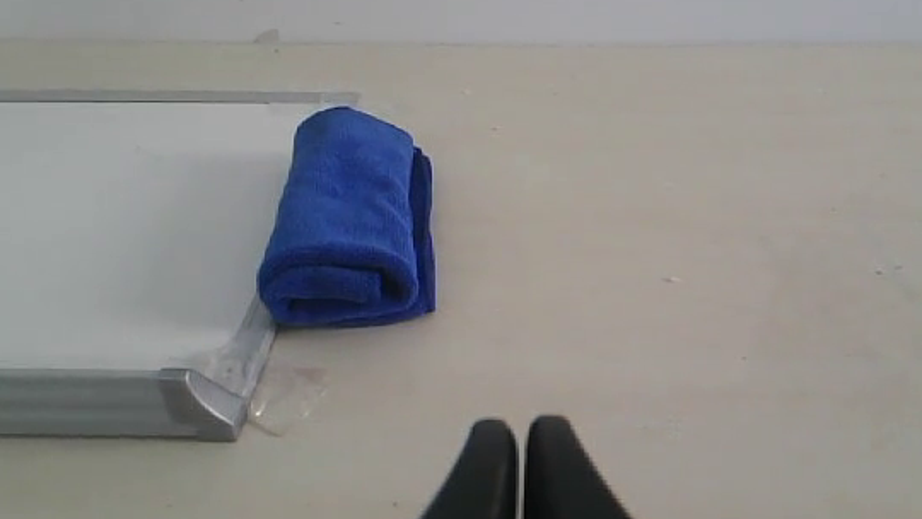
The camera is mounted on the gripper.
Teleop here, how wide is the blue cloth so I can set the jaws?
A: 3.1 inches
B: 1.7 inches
A
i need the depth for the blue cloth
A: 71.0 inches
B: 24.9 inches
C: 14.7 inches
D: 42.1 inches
C
